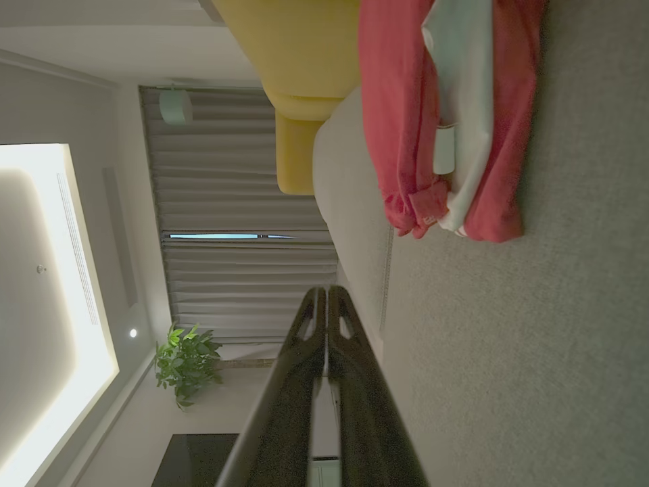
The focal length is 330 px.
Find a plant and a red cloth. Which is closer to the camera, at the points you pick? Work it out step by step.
Plant: at (185, 359), depth: about 329.1 cm
Red cloth: at (395, 63), depth: about 17.2 cm
Compare the depths: 17.2 < 329.1
Closer: red cloth
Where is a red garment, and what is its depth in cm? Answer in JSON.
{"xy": [492, 222], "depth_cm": 16.8}
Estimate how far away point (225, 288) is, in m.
4.007
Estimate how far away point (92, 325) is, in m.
3.052
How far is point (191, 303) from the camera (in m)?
4.051
